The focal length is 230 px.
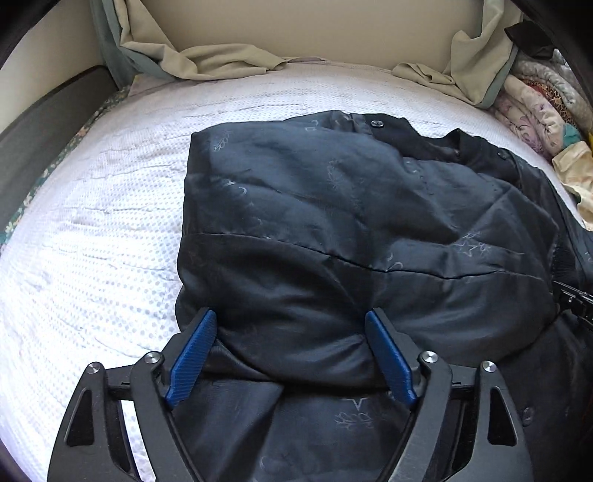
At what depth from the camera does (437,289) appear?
105mm

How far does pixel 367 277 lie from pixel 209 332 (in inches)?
3.21

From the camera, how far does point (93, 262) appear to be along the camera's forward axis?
0.161 metres

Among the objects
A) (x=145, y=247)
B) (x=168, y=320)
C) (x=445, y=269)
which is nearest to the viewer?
(x=445, y=269)

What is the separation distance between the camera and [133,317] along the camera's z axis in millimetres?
130

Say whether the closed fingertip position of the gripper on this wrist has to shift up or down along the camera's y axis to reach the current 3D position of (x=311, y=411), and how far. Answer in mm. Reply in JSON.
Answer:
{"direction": "down", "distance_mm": 41}

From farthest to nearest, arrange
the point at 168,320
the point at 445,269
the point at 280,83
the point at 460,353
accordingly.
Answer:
the point at 280,83
the point at 168,320
the point at 445,269
the point at 460,353

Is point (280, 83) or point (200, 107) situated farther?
point (280, 83)

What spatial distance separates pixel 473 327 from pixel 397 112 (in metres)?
0.357

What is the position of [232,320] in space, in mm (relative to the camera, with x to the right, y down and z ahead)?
(-28, 33, 106)

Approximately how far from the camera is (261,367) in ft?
0.316

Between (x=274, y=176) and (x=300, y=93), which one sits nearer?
(x=274, y=176)

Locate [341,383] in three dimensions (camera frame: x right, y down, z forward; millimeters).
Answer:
(24, 61, 91)

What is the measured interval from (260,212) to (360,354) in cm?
8.5

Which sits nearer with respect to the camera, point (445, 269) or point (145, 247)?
point (445, 269)

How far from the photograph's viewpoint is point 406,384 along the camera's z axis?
60mm

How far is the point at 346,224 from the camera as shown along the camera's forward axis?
11.7cm

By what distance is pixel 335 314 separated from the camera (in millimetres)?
104

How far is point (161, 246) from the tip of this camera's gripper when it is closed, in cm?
11.8

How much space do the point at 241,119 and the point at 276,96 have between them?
0.103 m

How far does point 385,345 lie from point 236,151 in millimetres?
132

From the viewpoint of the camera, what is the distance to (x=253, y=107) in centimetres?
31.3

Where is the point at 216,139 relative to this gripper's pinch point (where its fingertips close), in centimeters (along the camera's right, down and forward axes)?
(-4.8, -11.0, 0.3)

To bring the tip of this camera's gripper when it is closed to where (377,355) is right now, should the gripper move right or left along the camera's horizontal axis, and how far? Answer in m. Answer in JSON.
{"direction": "right", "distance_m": 0.039}

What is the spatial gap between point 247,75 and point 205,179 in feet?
1.673

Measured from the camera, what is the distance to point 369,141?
146 millimetres

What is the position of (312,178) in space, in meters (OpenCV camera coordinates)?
(0.013, -0.041, 0.124)
